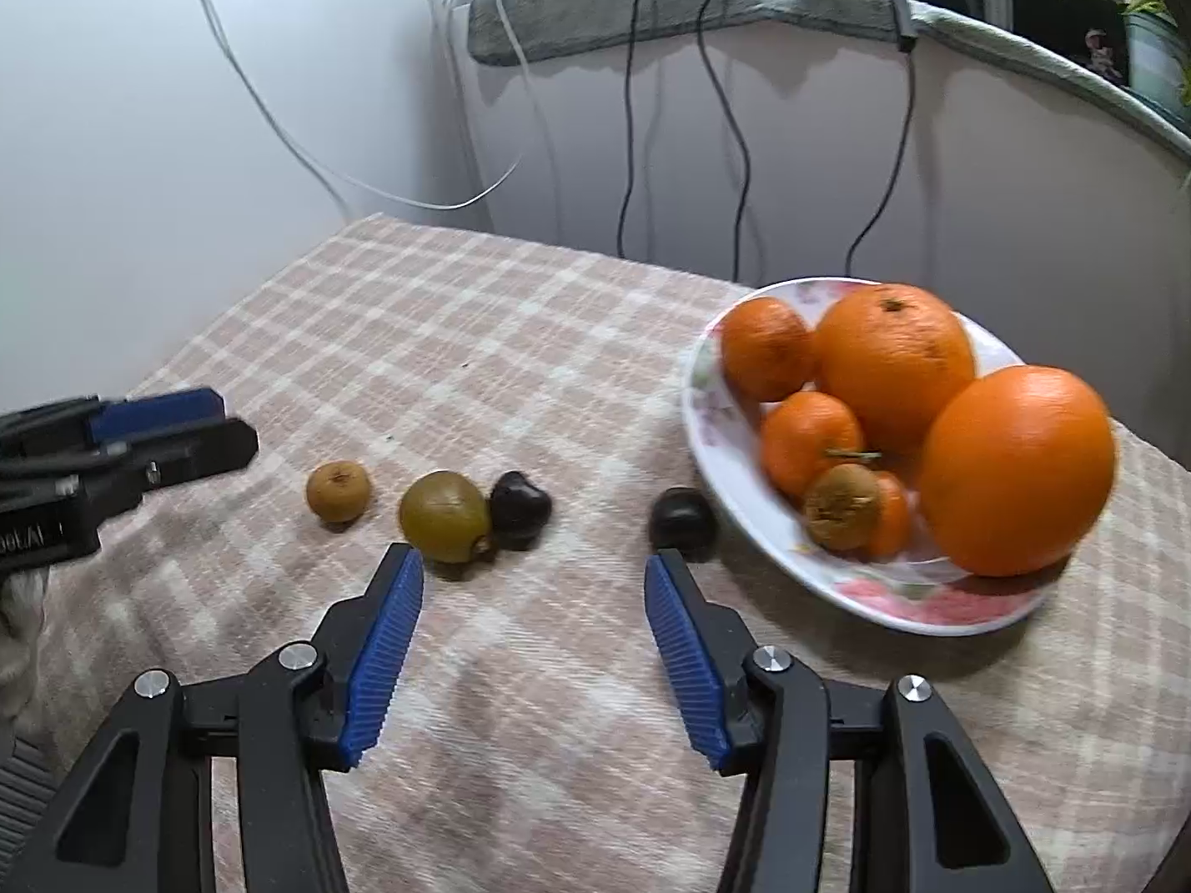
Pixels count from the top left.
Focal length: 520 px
Turned upside down by a half turn, would the image show the white floral plate at (920, 592) in its right half? no
Nudging the small brown fruit at (336, 486) so it sits further from the image's vertical centre line means moving it which way, right or left? left
Suppose another picture is butted against this photo's right edge. Is the white floral plate at (920, 592) nearer that shared border than the opposite edge? yes
